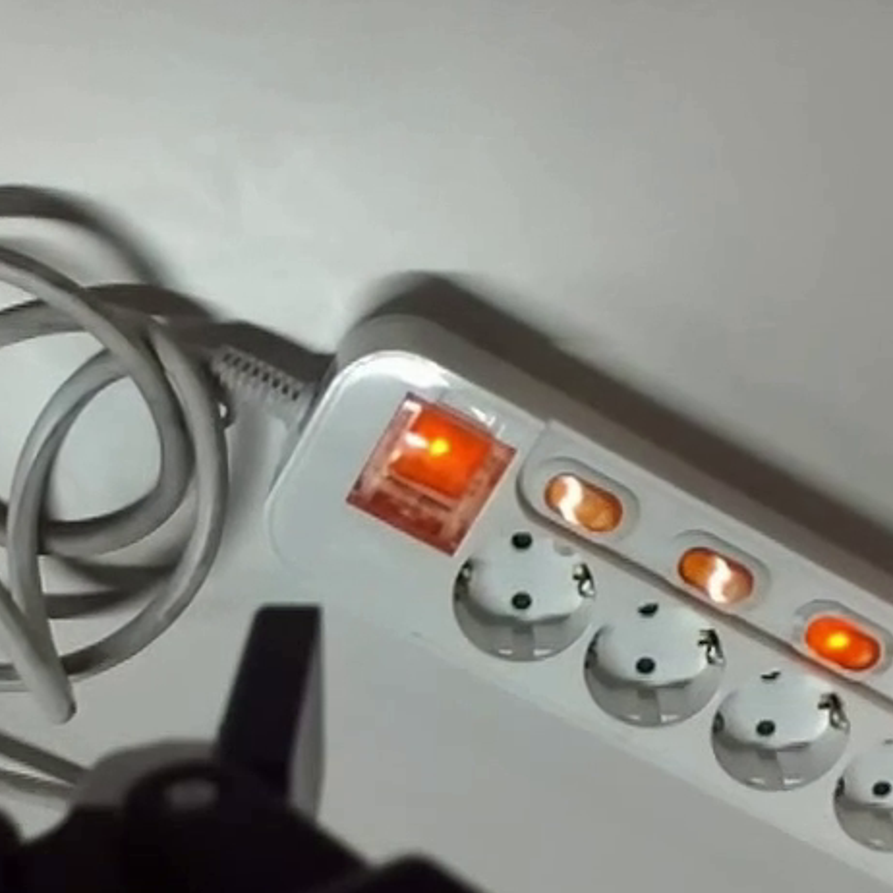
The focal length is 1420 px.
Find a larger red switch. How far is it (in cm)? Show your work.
Location: (437, 459)
Edge pixels: (399, 531), (467, 414)
Size in the image = sqrt((467 - 399)**2 + (531 - 414)**2) = 135 px
Actual size ~ 3.7 cm
Distance = focal length * actual size / size in the image = 1420 * 3.7 / 135 = 38.9 cm
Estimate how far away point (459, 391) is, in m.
0.369
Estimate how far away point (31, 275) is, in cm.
38.0
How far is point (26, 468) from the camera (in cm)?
41.1
